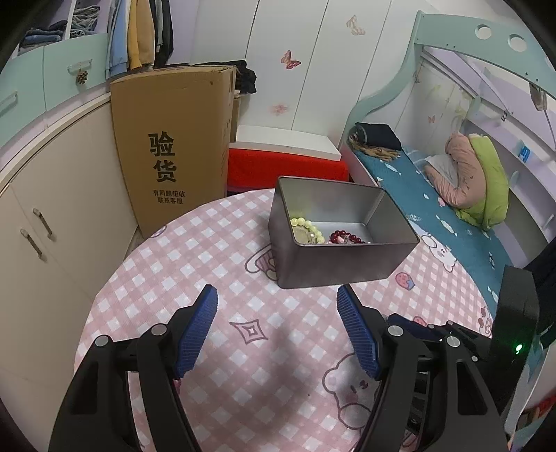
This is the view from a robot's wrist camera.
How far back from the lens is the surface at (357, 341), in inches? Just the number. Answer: 3.3
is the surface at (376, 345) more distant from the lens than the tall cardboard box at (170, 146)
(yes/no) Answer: no
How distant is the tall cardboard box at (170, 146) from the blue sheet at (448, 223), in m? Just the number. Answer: 1.423
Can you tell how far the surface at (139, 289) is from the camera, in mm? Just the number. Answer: 175
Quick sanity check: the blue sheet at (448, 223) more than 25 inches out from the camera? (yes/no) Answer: yes
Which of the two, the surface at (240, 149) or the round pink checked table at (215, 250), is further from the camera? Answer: surface at (240, 149)
